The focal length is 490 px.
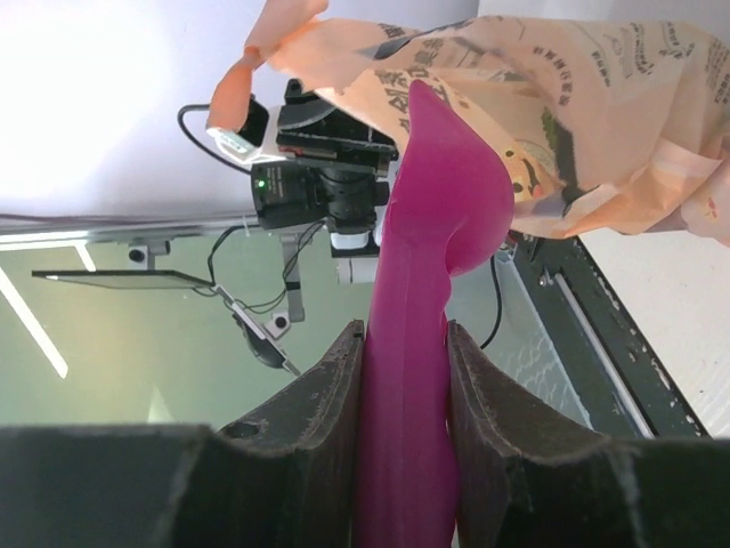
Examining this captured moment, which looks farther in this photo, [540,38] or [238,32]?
[238,32]

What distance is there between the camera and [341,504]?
0.08 meters

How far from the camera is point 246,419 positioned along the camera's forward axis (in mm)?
81

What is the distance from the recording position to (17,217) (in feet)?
2.99

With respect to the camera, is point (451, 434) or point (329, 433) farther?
point (451, 434)

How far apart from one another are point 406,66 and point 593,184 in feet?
0.36

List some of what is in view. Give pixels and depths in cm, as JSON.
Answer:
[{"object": "bag", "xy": [609, 127], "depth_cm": 23.1}, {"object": "scoop", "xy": [432, 228], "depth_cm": 15.5}]

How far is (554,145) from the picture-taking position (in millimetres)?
232

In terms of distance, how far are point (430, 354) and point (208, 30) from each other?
753 millimetres

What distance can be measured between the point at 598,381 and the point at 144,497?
475 millimetres

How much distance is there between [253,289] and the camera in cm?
104.1

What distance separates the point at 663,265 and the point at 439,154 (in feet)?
0.87

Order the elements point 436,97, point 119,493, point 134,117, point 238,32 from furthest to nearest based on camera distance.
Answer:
point 134,117 > point 238,32 > point 436,97 > point 119,493

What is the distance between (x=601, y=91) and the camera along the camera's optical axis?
0.23m

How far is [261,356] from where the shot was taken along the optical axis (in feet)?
2.77

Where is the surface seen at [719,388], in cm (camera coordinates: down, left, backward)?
(7.5, -23.2, -29.9)

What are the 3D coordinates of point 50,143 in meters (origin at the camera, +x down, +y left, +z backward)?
(-0.207, 0.494, -0.823)

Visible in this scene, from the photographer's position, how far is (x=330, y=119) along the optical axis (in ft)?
1.30
